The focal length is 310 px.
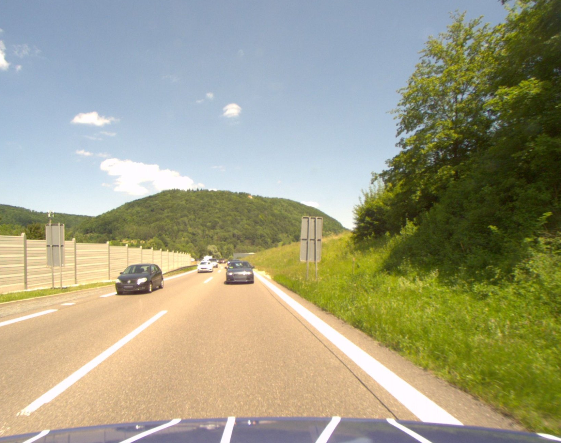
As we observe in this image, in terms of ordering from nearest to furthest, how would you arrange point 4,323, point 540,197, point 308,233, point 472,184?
point 4,323 → point 540,197 → point 472,184 → point 308,233

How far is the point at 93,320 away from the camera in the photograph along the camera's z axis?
7817 mm

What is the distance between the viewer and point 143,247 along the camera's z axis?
3017cm

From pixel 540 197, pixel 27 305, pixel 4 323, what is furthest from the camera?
pixel 27 305

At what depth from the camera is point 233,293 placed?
14177 millimetres

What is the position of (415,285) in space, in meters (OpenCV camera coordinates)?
(4.59, 2.31, 11.56)

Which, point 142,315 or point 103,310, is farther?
point 103,310

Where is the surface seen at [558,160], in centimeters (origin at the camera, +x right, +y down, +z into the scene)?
(794, -165, 1087)

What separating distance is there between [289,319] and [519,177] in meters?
9.30

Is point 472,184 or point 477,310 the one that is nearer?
point 477,310

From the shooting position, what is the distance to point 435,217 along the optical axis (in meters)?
15.5

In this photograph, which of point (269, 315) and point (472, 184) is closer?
point (269, 315)

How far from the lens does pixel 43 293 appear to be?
43.0ft

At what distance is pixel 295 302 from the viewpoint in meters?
11.0

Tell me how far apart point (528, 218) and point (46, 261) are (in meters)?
19.5

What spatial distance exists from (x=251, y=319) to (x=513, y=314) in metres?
5.64

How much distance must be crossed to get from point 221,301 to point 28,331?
6.49 m

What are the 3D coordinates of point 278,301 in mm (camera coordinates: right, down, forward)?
(-163, 2988, 11295)

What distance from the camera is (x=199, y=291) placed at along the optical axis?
1520cm

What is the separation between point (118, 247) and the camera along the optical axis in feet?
78.6

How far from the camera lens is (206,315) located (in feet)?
28.3

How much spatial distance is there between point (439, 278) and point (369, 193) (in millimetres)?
20000

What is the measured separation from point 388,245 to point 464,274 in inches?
346
